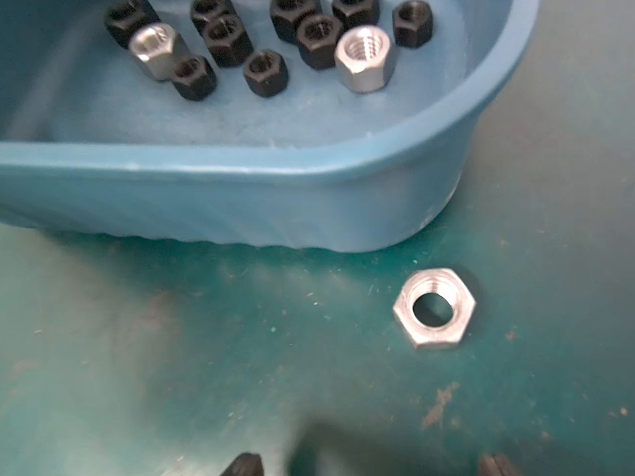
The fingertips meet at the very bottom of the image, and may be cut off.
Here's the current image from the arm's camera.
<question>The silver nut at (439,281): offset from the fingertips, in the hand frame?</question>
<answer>It's 0.027 m right, 0.038 m up and 0.042 m forward.</answer>
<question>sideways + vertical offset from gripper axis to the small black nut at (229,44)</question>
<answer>Adjust 0.068 m left and 0.115 m up.</answer>
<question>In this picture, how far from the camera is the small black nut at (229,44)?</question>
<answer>Looks like 0.169 m.</answer>
